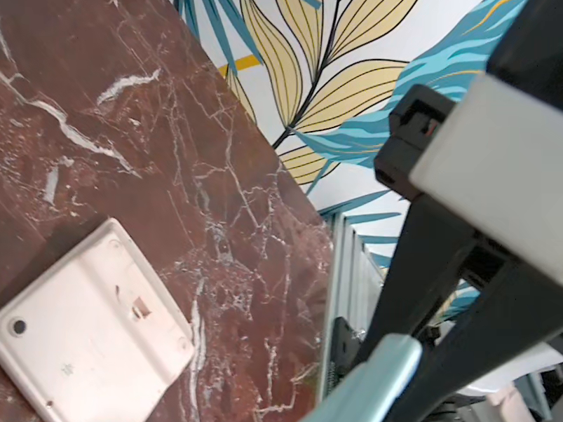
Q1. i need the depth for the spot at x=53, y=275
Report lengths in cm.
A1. 28.9 cm.

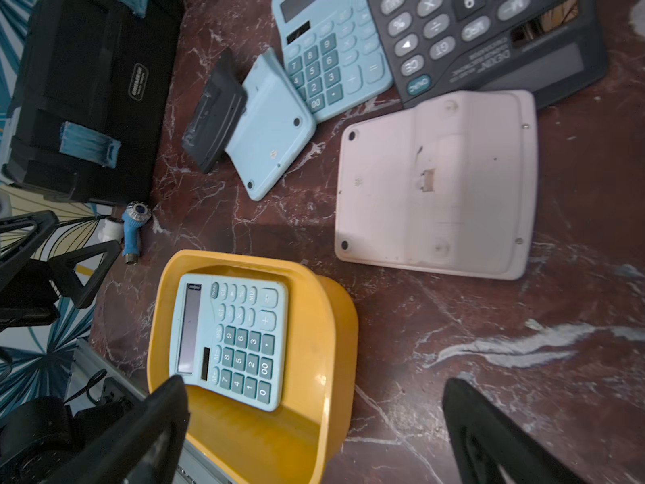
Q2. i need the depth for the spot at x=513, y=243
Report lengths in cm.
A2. 18.1 cm.

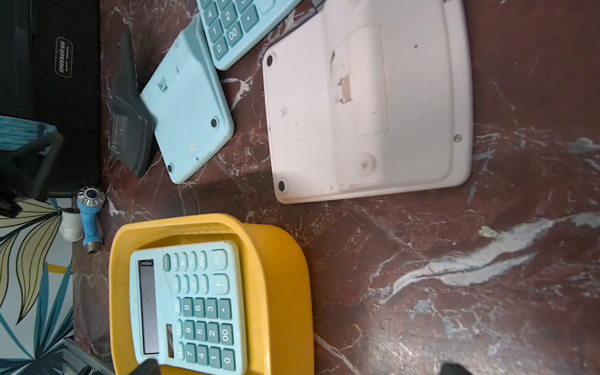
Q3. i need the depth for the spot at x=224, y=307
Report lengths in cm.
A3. 26.3 cm.

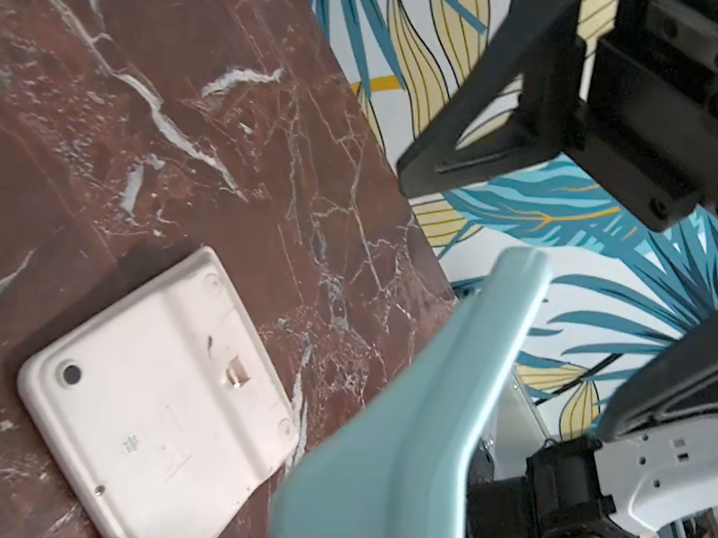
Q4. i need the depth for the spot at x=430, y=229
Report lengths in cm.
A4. 79.2 cm.

